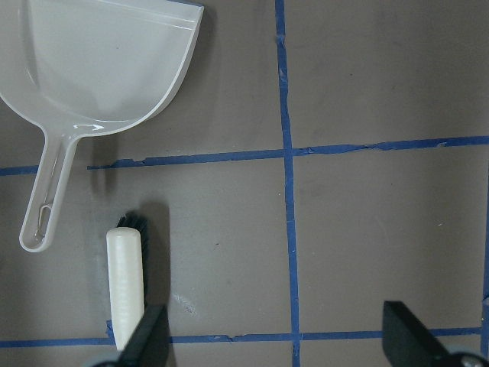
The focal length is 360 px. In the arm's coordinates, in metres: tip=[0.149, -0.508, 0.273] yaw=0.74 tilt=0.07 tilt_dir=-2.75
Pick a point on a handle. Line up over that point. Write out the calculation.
Handle: pixel (36, 236)
Where the gripper would land: (271, 210)
Gap right in the picture ≈ -0.247 m
Gap up in the picture ≈ -0.010 m
Picture right, in the arm's axes = (cos(yaw), sin(yaw)) = (cos(0.74), sin(0.74)) = (0.738, 0.674)
Picture up, in the arm's axes = (-sin(yaw), cos(yaw)) = (-0.674, 0.738)
Move = gap right × picture right + gap up × picture up = -0.247 × (0.738, 0.674) + (-0.010) × (-0.674, 0.738) = (-0.176, -0.174) m
Goal = tip + move = (0.149, -0.508) + (-0.176, -0.174) = (-0.027, -0.682) m
Length of the move = √((-0.176)² + (-0.174)²) = 0.247 m
Lined up already (within 0.02 m)? 0.247 ≥ 0.02, so no
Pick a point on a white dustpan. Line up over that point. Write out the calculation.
White dustpan: pixel (90, 68)
Where the gripper would land: (271, 210)
Gap right in the picture ≈ -0.211 m
Gap up in the picture ≈ 0.177 m
Picture right, in the arm's axes = (cos(yaw), sin(yaw)) = (cos(0.74), sin(0.74)) = (0.738, 0.674)
Picture up, in the arm's axes = (-sin(yaw), cos(yaw)) = (-0.674, 0.738)
Move = gap right × picture right + gap up × picture up = -0.211 × (0.738, 0.674) + 0.177 × (-0.674, 0.738) = (-0.275, -0.012) m
Goal = tip + move = (0.149, -0.508) + (-0.275, -0.012) = (-0.126, -0.520) m
Length of the move = √((-0.275)² + (-0.012)²) = 0.275 m
Lined up already (within 0.02 m)? 0.275 ≥ 0.02, so no
